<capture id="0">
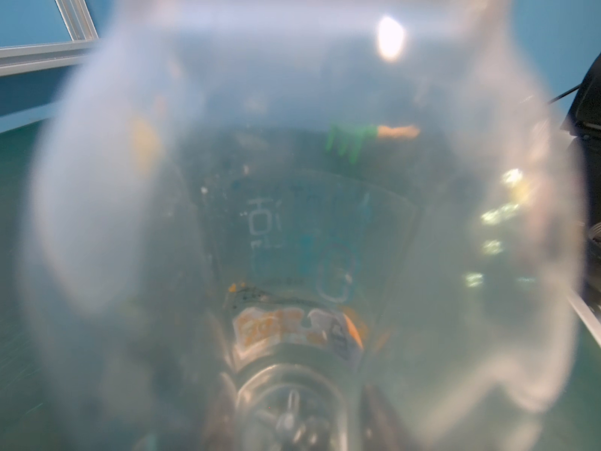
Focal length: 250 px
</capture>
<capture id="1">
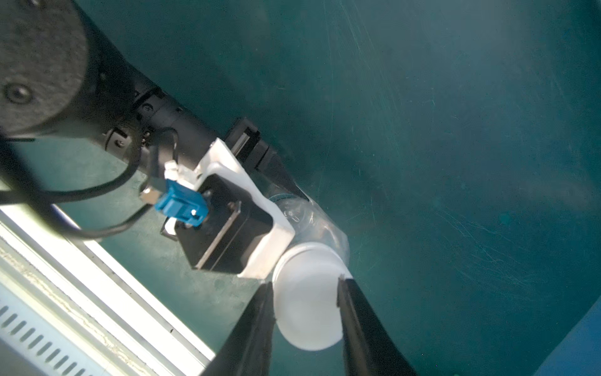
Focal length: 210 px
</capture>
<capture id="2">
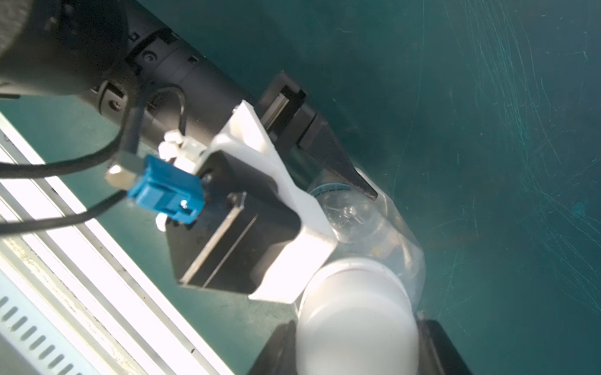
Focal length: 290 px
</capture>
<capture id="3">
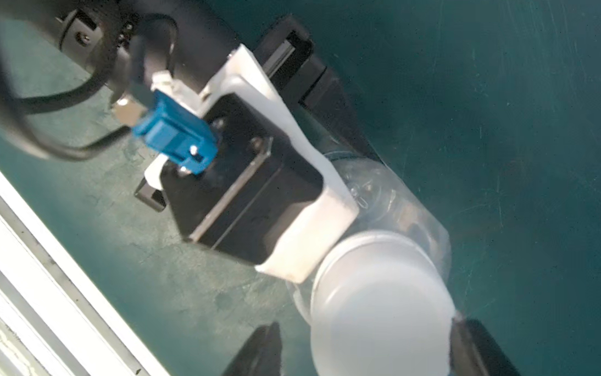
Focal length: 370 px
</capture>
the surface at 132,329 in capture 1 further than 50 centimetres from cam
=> nope
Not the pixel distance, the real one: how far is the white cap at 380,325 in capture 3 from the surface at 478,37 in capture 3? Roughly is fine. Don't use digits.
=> twenty-two centimetres
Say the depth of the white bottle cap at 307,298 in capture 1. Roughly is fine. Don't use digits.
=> ten centimetres
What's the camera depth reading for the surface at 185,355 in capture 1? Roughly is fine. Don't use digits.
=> twenty-five centimetres
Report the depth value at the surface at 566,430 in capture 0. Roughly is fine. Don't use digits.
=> eleven centimetres
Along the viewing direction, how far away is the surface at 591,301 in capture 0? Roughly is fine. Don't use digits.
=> seventeen centimetres
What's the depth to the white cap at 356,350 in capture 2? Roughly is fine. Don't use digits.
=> eight centimetres
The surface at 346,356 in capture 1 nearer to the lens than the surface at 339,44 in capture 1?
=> yep
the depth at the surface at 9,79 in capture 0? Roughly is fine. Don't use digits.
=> forty centimetres
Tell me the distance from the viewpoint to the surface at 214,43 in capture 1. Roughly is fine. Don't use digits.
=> twenty-four centimetres
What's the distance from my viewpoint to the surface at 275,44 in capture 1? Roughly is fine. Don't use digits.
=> twenty-five centimetres
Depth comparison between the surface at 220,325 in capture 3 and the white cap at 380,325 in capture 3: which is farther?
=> the surface at 220,325 in capture 3
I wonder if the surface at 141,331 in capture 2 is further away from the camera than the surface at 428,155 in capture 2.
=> yep
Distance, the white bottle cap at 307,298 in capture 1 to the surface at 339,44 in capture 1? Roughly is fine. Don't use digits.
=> twenty-six centimetres
